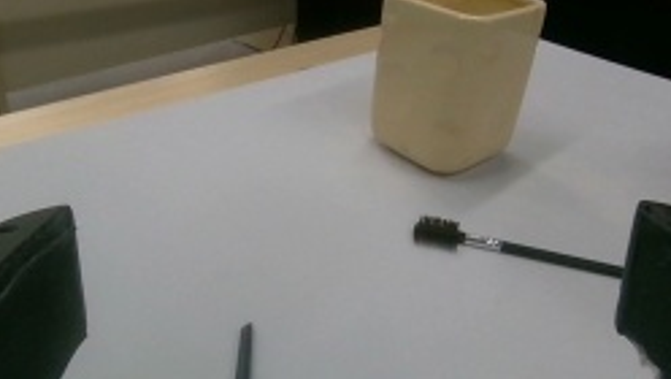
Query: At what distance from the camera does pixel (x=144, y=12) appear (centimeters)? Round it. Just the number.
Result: 155
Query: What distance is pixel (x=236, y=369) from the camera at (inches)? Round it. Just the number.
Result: 10
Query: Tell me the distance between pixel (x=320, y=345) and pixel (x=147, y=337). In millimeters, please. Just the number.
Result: 79
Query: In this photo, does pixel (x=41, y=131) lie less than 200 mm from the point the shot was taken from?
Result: No.
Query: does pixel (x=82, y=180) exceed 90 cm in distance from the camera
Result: No.
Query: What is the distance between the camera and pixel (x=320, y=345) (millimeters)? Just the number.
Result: 267
